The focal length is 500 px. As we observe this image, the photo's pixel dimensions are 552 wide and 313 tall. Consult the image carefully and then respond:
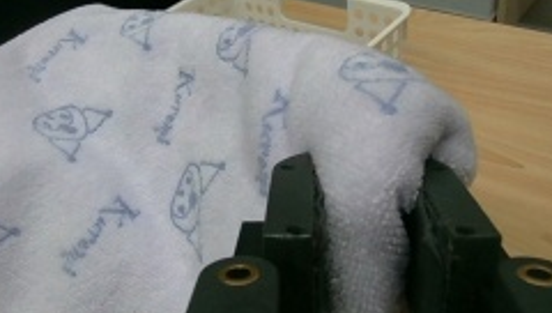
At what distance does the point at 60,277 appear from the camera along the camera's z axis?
13.4 cm

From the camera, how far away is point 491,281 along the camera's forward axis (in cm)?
6.9

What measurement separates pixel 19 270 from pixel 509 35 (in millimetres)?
472

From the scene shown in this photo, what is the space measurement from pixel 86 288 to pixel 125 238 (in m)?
0.02

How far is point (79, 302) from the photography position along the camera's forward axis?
129 mm

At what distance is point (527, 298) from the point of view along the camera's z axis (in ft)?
0.20

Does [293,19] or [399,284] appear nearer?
[399,284]

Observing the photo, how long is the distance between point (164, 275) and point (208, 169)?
0.097ft

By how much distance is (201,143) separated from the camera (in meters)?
0.14

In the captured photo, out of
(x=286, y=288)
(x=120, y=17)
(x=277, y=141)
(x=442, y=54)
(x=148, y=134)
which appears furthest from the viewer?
(x=442, y=54)

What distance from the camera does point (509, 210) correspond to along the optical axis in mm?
320

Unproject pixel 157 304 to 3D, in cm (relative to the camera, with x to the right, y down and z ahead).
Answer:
(-2.8, 3.6, 12.3)

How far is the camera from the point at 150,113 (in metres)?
0.17

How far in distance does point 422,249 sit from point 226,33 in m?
0.11

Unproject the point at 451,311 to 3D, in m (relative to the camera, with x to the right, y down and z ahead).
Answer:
(0.026, 0.023, 0.072)

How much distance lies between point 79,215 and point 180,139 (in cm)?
3.5

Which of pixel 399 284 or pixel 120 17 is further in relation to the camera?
pixel 120 17

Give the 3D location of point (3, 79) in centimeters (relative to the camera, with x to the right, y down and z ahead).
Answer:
(-9.3, -2.6, 17.9)

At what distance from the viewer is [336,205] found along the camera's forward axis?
0.09m

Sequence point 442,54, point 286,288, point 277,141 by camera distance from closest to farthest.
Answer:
point 286,288 → point 277,141 → point 442,54

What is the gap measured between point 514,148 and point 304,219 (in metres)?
0.33

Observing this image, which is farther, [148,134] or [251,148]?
[148,134]

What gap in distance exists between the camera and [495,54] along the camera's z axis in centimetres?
45.6
